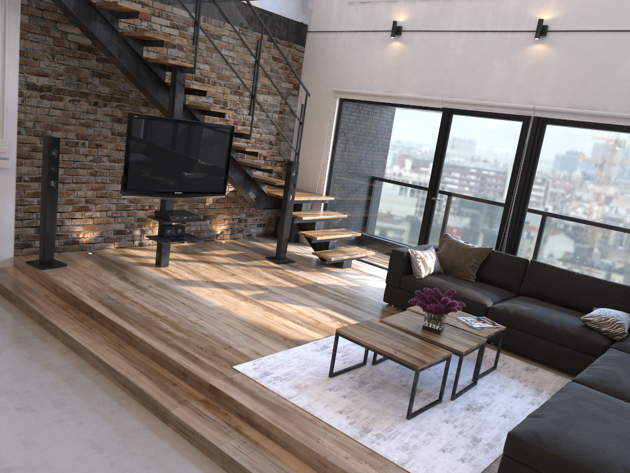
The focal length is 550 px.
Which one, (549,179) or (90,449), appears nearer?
(90,449)

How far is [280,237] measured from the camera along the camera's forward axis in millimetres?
6491

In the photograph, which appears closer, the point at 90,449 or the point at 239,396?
the point at 90,449

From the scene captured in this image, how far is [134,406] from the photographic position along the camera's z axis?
3.38 meters

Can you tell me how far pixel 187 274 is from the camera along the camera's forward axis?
5503 millimetres

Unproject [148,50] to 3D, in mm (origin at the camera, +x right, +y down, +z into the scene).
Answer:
(-1767, -2065, 5792)

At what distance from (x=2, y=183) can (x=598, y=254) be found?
570cm

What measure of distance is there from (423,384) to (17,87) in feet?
14.3

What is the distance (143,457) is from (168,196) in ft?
9.64

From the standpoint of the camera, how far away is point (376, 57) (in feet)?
22.1

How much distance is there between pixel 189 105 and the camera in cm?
569

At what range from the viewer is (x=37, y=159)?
522cm

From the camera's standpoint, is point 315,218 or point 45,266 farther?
point 315,218

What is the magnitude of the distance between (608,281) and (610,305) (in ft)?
0.72

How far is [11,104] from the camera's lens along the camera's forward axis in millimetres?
4939

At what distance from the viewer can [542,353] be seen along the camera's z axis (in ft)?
14.6

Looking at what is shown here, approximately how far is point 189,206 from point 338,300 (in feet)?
7.91

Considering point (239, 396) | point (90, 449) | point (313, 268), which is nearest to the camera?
point (90, 449)

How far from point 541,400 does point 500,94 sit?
333cm

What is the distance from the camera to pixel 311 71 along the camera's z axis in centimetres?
744

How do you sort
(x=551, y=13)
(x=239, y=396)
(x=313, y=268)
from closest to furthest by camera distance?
(x=239, y=396) → (x=551, y=13) → (x=313, y=268)

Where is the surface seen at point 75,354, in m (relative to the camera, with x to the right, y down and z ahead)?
(-1.72, 0.79, 3.93)

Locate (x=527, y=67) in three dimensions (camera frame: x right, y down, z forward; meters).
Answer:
(2.17, -1.81, 5.57)
